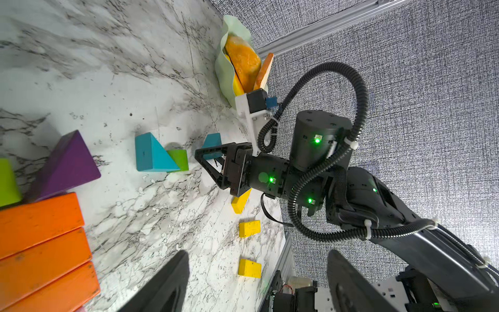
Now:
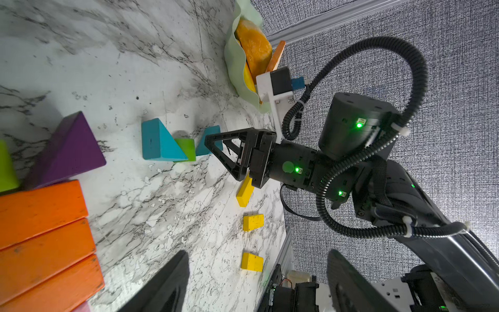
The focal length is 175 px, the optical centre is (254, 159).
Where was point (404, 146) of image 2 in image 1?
[396, 147]
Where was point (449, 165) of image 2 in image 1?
[441, 164]
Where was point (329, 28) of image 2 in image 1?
[317, 38]
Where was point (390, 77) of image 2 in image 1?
[377, 81]
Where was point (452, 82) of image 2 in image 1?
[436, 83]
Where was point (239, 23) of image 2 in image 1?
[228, 39]
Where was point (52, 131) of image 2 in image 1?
[51, 149]
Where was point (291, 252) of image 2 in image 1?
[292, 258]
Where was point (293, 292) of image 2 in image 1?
[293, 297]
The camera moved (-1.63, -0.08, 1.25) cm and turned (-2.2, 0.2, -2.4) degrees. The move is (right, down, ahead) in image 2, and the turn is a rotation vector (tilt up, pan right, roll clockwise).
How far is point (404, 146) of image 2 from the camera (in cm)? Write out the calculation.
In image 1: (396, 147)
Lens distortion: small
Without the rotation = (396, 147) rotated by (2.2, -0.2, 2.4) degrees = (396, 146)
Parallax in x = 396 - 404 = -8 px, too small to triangulate
Depth by eye ≈ 55.2 cm
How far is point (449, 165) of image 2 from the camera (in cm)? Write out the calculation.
In image 1: (441, 164)
Lens distortion: small
Without the rotation = (441, 164) rotated by (2.2, -0.2, 2.4) degrees = (439, 165)
Parallax in x = 439 - 449 = -10 px
Pixels from centre = 439 - 254 = 185 px
Depth = (focal length * move right - pixels from centre * move ahead) / parallax = (175 * (-1.63) - 185 * 1.25) / (-10) = (-285.25 - 231.25) / (-10) = -516.5 / (-10) = 51.6 cm
